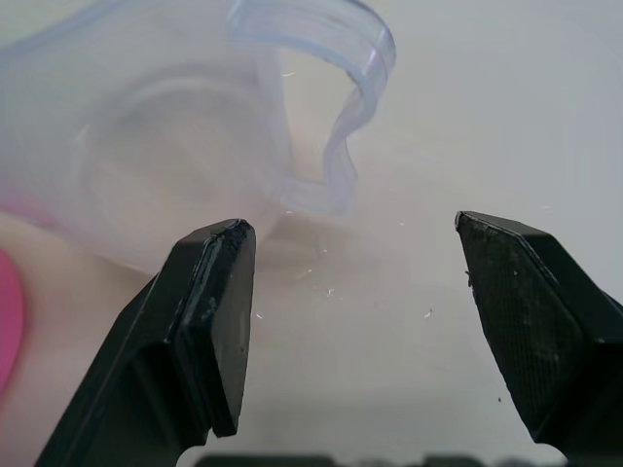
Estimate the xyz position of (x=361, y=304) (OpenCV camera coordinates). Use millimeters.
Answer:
(18, 26, 139)

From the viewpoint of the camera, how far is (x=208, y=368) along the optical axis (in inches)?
2.39

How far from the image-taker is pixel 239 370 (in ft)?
0.240

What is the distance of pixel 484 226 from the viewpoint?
0.283 ft

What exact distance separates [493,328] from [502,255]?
17 mm

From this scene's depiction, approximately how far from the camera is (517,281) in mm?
72

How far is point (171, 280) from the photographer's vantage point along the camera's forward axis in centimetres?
6.4

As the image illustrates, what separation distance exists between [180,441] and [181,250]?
3.3cm

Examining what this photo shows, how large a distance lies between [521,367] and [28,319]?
16.4cm

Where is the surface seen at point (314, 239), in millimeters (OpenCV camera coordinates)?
(1, 3, 153)

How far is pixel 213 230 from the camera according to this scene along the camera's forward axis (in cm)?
8.1

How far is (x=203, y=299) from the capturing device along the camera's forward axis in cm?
6.2

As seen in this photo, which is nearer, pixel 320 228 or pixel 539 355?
pixel 539 355

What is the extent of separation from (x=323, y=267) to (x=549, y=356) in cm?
9.3

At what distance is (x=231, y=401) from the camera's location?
0.067 m

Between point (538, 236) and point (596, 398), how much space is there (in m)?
0.028

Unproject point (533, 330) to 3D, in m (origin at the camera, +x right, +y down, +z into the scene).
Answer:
(0.039, 0.017, 0.067)

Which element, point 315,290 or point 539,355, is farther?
point 315,290

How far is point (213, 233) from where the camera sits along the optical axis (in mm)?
76

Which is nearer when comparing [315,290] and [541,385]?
[541,385]
